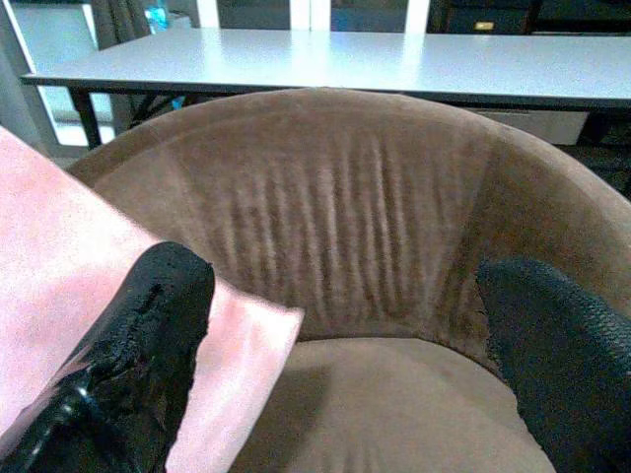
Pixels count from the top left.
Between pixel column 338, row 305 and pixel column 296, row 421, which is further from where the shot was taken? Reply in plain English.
Depth comparison of pixel column 296, row 421 and pixel column 338, row 305: the farther is pixel column 338, row 305.
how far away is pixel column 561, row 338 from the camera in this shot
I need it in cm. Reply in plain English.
Pixel column 561, row 338 is at a depth of 7.2 cm.
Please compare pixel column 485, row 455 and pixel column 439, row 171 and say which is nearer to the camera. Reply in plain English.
Between pixel column 485, row 455 and pixel column 439, row 171, the lens is nearest to pixel column 485, row 455.
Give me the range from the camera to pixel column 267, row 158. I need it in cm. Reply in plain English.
Pixel column 267, row 158 lies at roughly 56.5 cm from the camera.
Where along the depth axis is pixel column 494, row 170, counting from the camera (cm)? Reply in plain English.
In camera coordinates, pixel column 494, row 170 has a depth of 55.0 cm.
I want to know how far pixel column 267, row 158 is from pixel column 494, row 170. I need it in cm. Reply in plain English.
As the crow flies, pixel column 267, row 158 to pixel column 494, row 170 is 31.7 cm.
